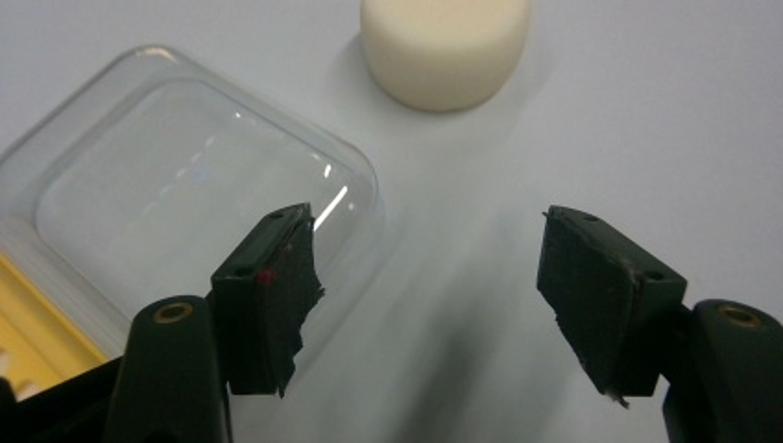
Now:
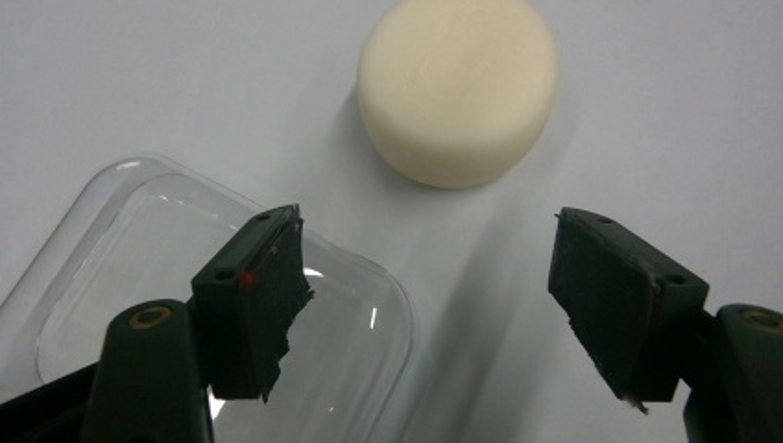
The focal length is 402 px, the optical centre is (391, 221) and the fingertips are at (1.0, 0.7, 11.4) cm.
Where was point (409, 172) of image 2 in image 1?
[399, 93]
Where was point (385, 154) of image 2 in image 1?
[378, 73]
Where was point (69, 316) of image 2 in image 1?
[73, 182]
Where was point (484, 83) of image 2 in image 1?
[469, 4]
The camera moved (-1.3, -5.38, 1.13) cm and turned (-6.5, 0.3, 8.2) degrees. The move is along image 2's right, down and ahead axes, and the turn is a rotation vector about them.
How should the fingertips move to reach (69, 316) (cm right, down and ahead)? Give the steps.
Same point in image 1: (73, 182)
Lens distortion: small
Corrected for the turn = (73, 182) rotated by (6.5, -0.3, -8.2) degrees = (60, 182)
Parallax in y = 182 - 316 = -134 px
Pixels from centre = 182 - 221 = -39 px
Depth = (focal length * move down - pixels from centre * move ahead) / parallax = (402 * (-5.38) - (-39) * 1.13) / (-134) = (-2162.76 - (-44.07)) / (-134) = -2118.69 / (-134) = 15.8 cm
Right of the camera ~ -12.8 cm
Down from the camera ~ 3.8 cm
From the fingertips = (right, down, depth) - fingertips = (-12.8, 3.8, 15.8) - (1.0, 0.7, 11.4) = (-13.8, 3.1, 4.4) cm
Between the fingers? no
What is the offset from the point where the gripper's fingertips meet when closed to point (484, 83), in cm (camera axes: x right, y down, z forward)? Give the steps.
Same point in image 1: (469, 4)
Lens distortion: small
Corrected for the turn = (469, 4) rotated by (6.5, -0.3, -8.2) degrees = (435, -68)
Parallax in y = -68 - 83 = -151 px
Pixels from centre = -68 - 221 = -289 px
Depth = (focal length * move down - pixels from centre * move ahead) / parallax = (402 * (-5.38) - (-289) * 1.13) / (-151) = (-2162.76 - (-326.57)) / (-151) = -1836.19 / (-151) = 12.2 cm
Right of the camera = (x - centre x) * depth / focal length = (484 - 391) * 12.2 / 402 = 2.8 cm
Down from the camera = (y - centre y) * depth / focal length = (83 - 221) * 12.2 / 402 = -4.2 cm
From the fingertips = (right, down, depth) - fingertips = (2.8, -4.2, 12.2) - (1.0, 0.7, 11.4) = (1.8, -4.9, 0.8) cm
Between the fingers? no
